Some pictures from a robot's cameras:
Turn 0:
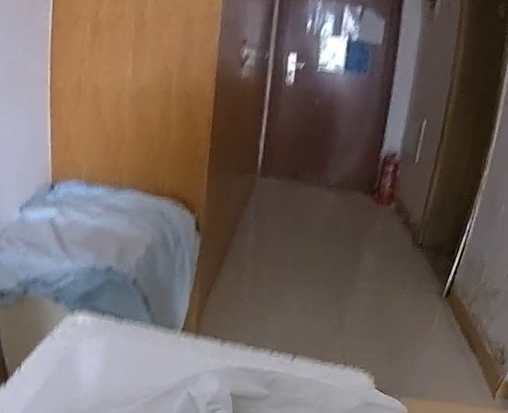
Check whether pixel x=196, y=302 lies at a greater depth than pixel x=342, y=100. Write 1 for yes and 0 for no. 0
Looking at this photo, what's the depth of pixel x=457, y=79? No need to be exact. Roughly 2.6m
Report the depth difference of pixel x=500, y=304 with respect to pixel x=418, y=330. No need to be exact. Roughly -0.3m
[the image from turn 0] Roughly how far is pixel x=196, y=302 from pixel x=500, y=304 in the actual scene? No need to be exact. Roughly 1.3m
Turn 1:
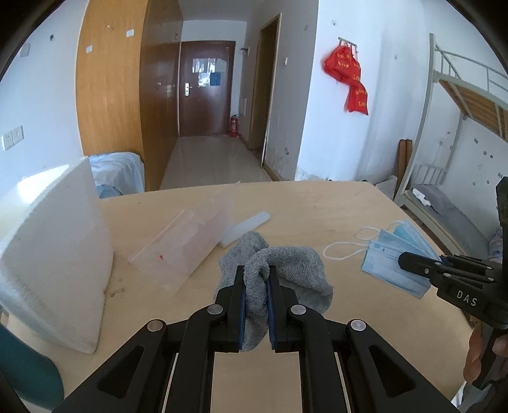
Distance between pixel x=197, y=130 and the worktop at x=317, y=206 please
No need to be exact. Roughly 3.8m
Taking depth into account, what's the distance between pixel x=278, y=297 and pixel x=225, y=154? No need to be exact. Roughly 2.9m
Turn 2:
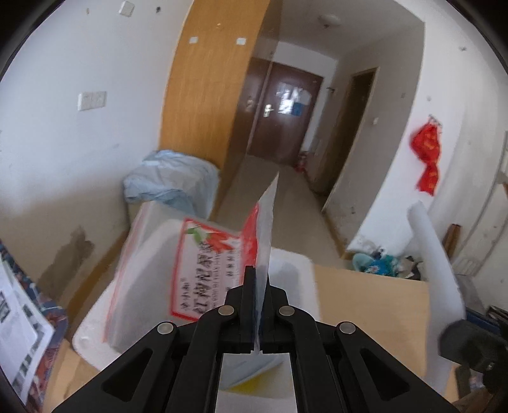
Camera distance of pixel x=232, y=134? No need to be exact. Roughly 1.5m
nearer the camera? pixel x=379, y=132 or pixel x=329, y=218 Pixel x=379, y=132
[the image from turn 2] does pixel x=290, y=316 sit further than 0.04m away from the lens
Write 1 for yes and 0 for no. 1
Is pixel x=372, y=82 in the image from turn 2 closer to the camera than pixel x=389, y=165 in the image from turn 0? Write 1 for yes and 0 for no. 1
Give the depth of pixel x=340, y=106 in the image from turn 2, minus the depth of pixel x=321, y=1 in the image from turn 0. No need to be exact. -1.2m
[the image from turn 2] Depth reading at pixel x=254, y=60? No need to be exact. Roughly 1.2m
